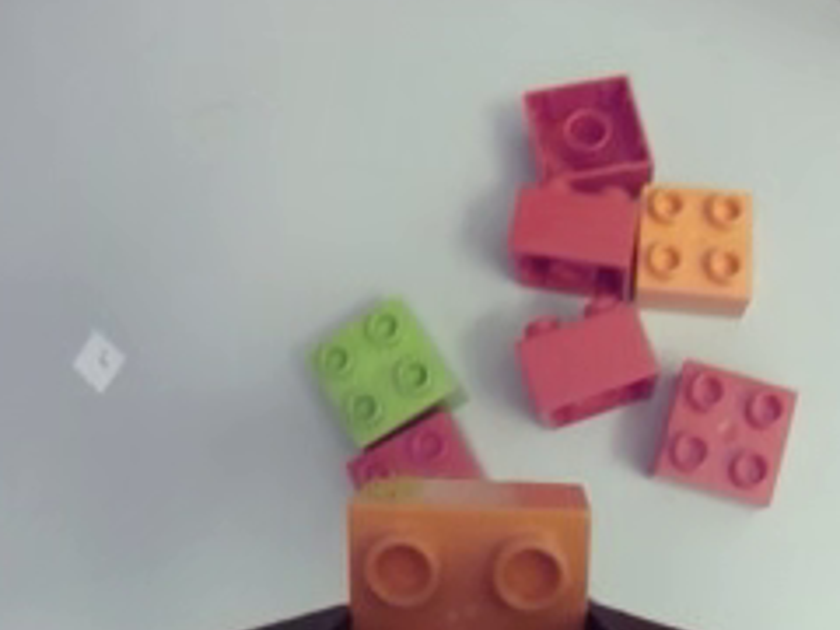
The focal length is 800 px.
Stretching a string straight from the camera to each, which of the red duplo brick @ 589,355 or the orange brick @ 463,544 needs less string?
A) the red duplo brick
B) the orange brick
B

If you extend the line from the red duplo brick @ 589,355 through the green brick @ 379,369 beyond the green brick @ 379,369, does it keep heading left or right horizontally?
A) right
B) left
B

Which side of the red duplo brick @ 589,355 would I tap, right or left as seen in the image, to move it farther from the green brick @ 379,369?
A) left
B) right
A

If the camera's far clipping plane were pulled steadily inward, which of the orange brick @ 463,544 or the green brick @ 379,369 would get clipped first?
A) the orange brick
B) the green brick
B

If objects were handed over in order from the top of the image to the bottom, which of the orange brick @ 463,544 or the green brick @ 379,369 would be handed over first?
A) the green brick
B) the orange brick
A

